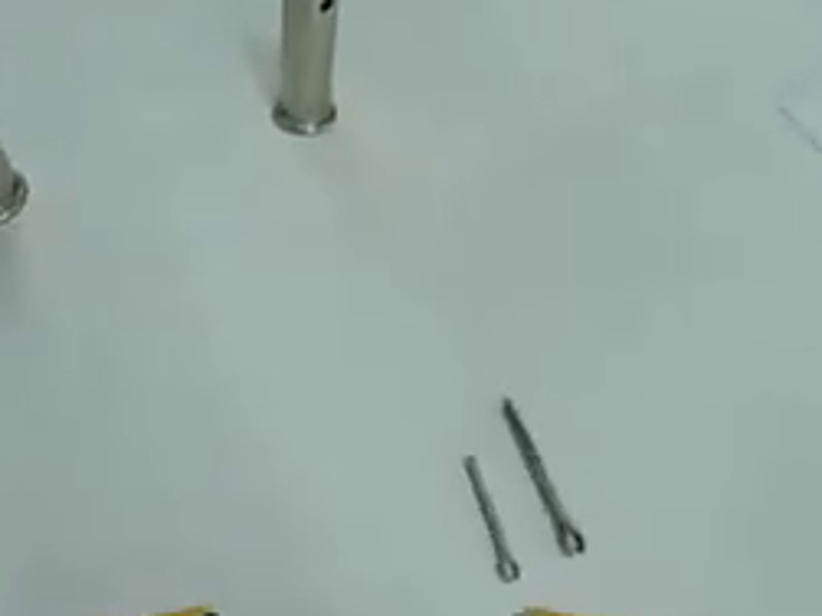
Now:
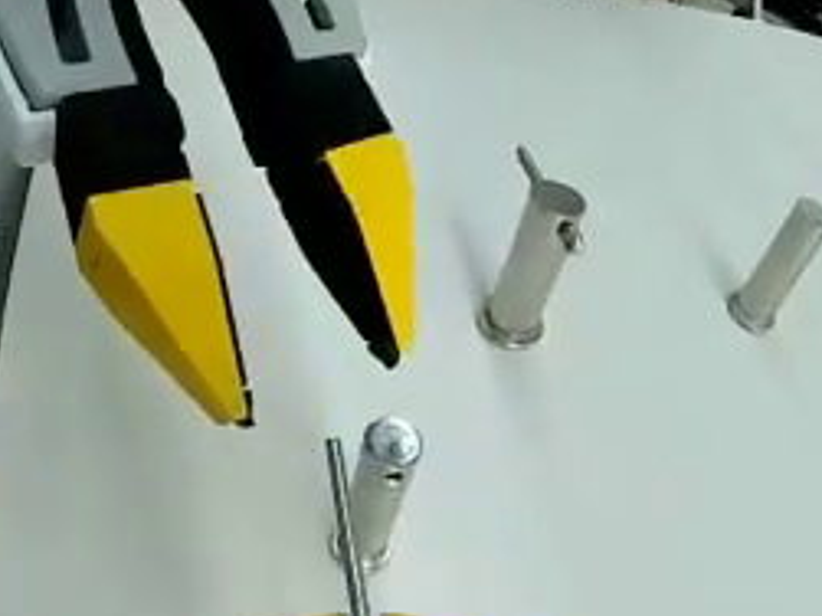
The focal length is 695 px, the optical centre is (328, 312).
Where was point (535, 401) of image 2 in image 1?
[11, 274]
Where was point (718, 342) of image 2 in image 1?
[250, 155]
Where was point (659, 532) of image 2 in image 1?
[122, 388]
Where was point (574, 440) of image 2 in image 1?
[40, 305]
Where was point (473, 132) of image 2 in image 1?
[30, 5]
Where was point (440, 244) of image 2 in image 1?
out of view
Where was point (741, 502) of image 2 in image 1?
[239, 340]
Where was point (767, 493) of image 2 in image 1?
[282, 322]
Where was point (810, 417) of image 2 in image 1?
[371, 220]
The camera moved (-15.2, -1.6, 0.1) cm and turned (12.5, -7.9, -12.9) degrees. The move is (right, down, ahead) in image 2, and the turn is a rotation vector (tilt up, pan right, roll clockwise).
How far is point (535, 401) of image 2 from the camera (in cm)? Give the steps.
Same point in image 1: (11, 274)
Lens distortion: too large to triangulate
Estimated depth: about 23.5 cm
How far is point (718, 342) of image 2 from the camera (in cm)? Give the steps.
Same point in image 1: (250, 155)
Lens distortion: too large to triangulate
Estimated depth: about 26.2 cm
